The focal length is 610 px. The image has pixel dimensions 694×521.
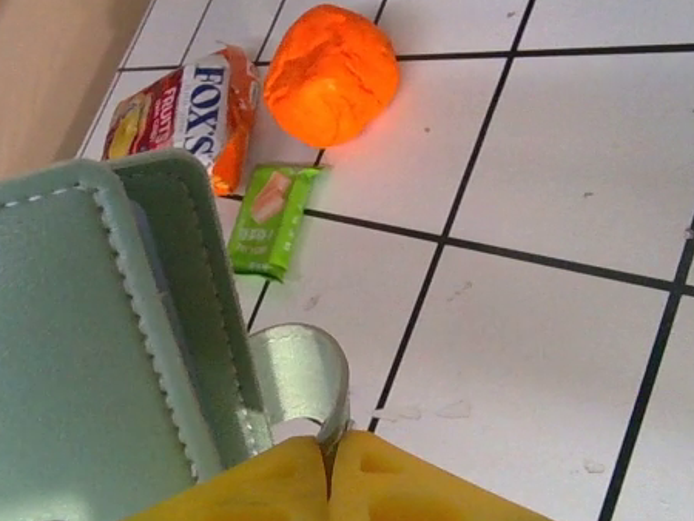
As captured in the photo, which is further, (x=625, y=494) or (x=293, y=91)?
(x=293, y=91)

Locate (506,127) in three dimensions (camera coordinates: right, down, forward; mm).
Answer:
(75, -63, 289)

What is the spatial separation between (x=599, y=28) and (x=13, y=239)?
0.910 feet

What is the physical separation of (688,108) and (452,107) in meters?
0.11

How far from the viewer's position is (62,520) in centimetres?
8.8

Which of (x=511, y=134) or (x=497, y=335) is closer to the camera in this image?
(x=497, y=335)

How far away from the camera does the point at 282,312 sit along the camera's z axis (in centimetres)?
33.1

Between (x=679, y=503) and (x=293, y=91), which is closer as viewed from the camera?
(x=679, y=503)

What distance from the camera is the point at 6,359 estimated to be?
0.251ft

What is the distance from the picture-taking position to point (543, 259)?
0.838 feet

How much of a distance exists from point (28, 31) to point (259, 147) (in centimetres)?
35.2

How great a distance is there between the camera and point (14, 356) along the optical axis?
0.251 feet

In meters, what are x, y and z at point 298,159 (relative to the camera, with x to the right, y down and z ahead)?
(-0.029, -0.061, 0.364)

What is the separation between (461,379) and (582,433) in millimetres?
52

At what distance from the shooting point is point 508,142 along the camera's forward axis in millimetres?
285

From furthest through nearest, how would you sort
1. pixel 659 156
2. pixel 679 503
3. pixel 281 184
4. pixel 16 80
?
pixel 16 80
pixel 281 184
pixel 659 156
pixel 679 503

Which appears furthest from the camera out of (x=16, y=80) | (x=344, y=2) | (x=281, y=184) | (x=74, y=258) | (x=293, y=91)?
(x=16, y=80)

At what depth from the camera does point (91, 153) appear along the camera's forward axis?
53.7 centimetres

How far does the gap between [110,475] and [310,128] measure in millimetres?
262

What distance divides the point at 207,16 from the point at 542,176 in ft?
1.14

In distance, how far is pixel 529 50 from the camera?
296 millimetres

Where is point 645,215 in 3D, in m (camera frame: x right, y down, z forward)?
(0.114, -0.018, 0.238)

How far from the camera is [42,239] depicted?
0.237ft
